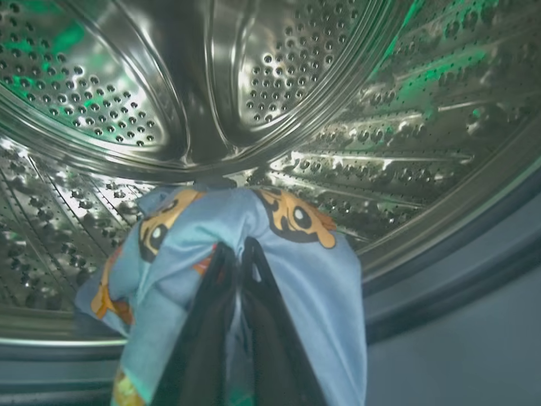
what is distance of the spot at pixel (x=459, y=20) to the camera
I need it in m. Digits only.
Answer:
0.238
what is distance of the spot at pixel (x=459, y=78) to the camera
I need it in m. Digits only.
Answer:
0.245
what is distance of the spot at pixel (x=27, y=352) to the camera
I need it in m. Digits only.
Answer:
0.137
what is distance of the spot at pixel (x=536, y=180) to the camera
I need it in m. Digits only.
Answer:
0.109
what is distance of the spot at pixel (x=471, y=149) to the camera
I need it in m. Digits only.
Answer:
0.234
what is distance of the spot at pixel (x=348, y=68) to the camera
I need it in m. Digits only.
Answer:
0.323
